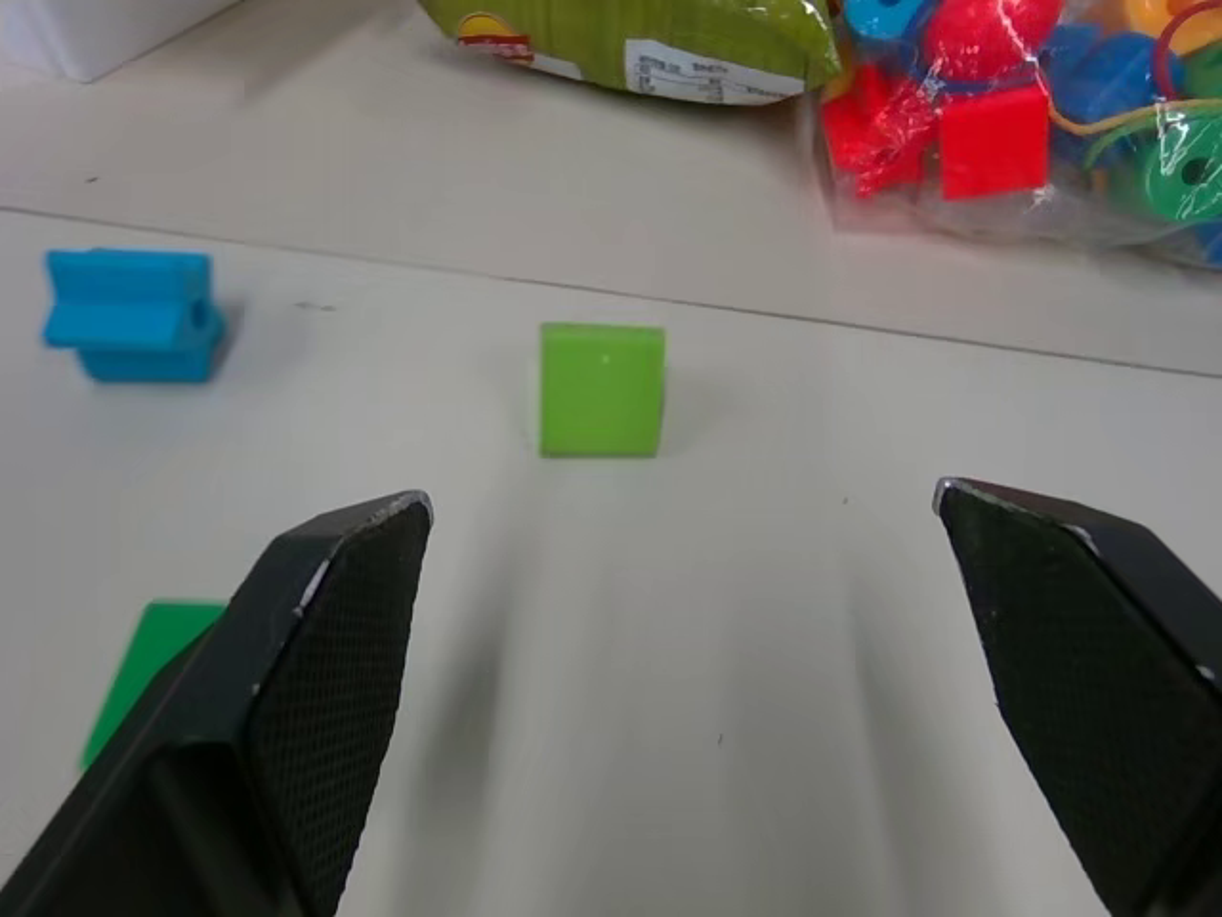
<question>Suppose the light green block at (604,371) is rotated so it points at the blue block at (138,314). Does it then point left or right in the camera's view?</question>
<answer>left</answer>
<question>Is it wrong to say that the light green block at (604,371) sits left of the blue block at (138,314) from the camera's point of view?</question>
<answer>yes</answer>
